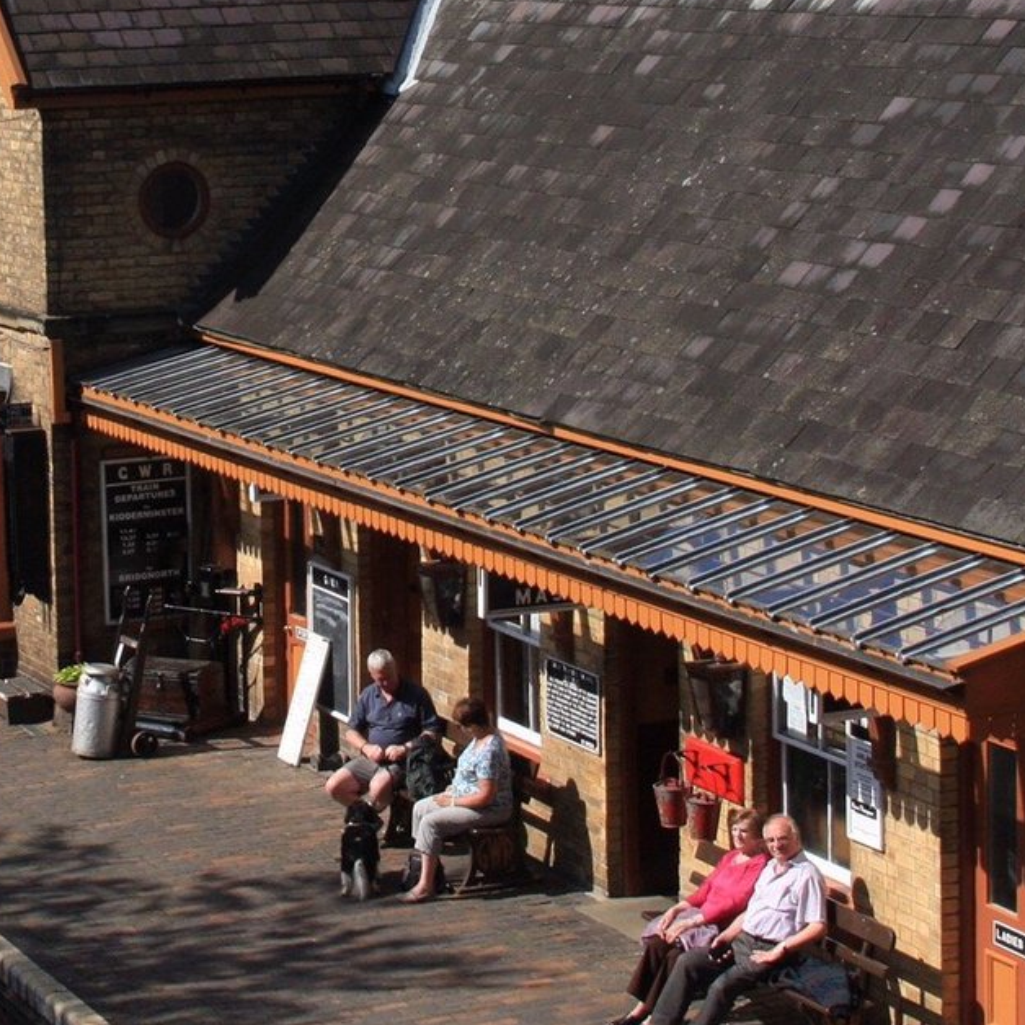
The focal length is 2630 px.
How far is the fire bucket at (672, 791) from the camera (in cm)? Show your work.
Edges: (669, 751), (675, 832)
True span ≈ 39.8 cm
Span in the image = √((675 - 669)² + (832 - 751)²) = 81 px
Distance = focal length · true span / span in the image = 2630 · 39.8 / 81 = 1292.3 cm
